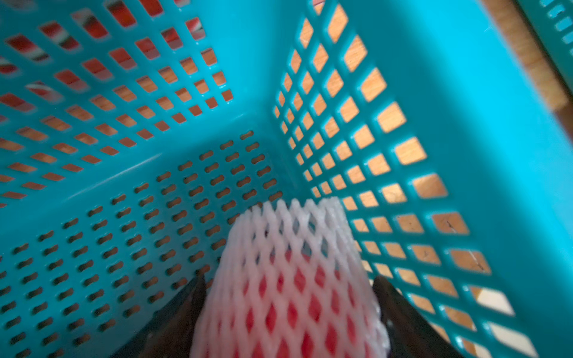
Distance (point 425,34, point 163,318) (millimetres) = 110
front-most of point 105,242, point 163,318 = point 163,318
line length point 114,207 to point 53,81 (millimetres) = 80
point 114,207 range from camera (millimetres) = 130
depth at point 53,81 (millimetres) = 76
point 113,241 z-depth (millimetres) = 127
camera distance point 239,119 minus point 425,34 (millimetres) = 95
